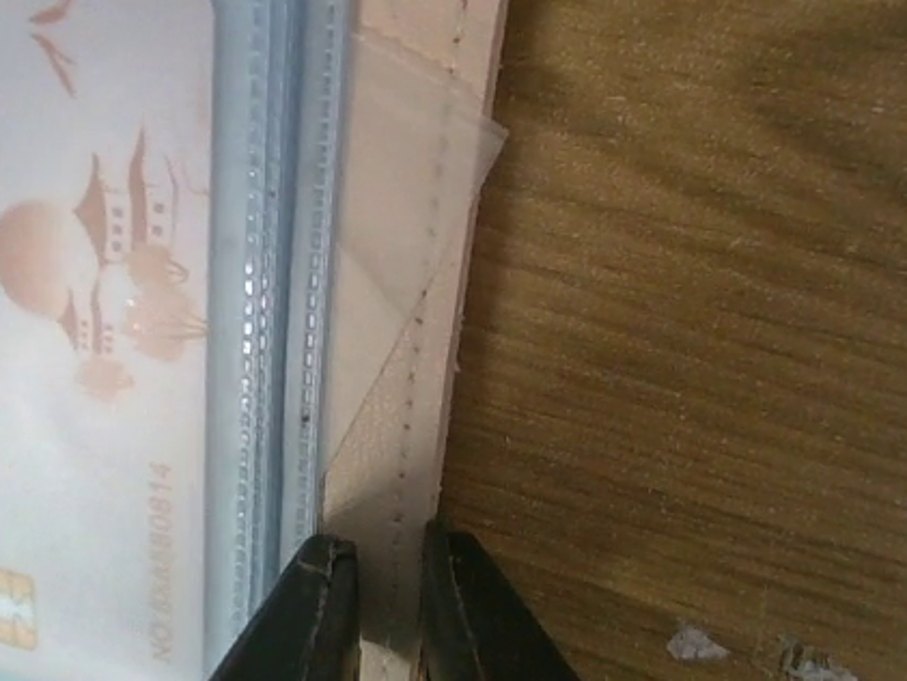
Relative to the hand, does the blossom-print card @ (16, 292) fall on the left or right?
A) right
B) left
B
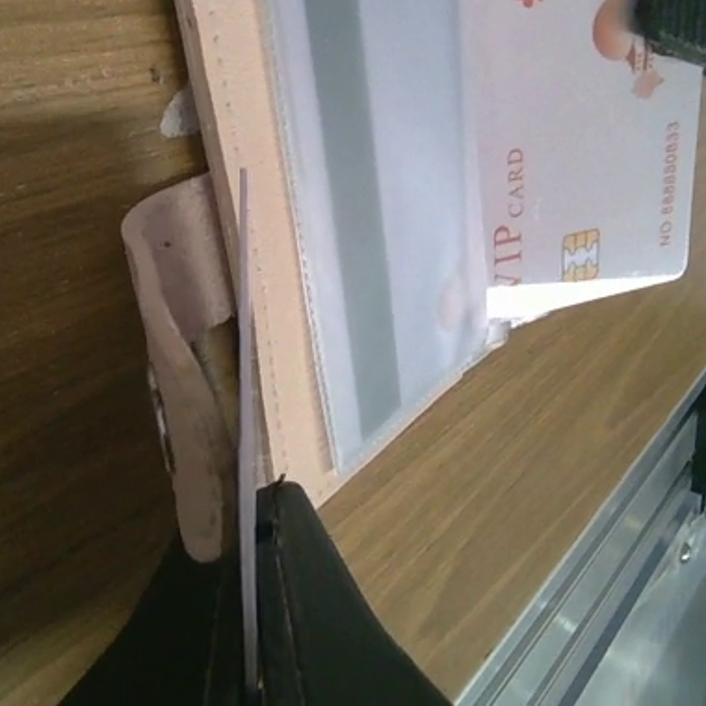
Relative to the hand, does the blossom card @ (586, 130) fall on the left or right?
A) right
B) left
A
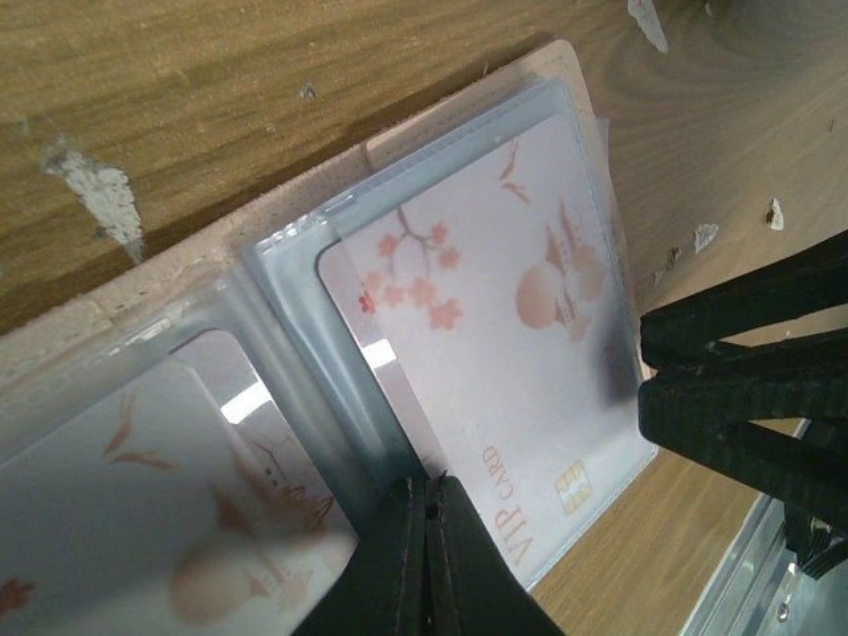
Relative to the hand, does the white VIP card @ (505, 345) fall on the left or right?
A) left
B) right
B
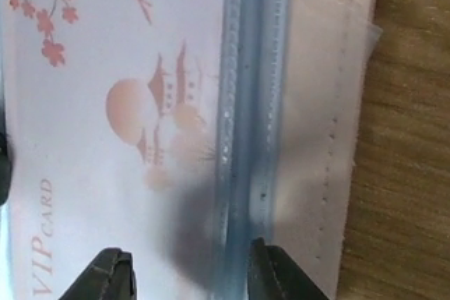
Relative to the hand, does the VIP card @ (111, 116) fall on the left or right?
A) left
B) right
A
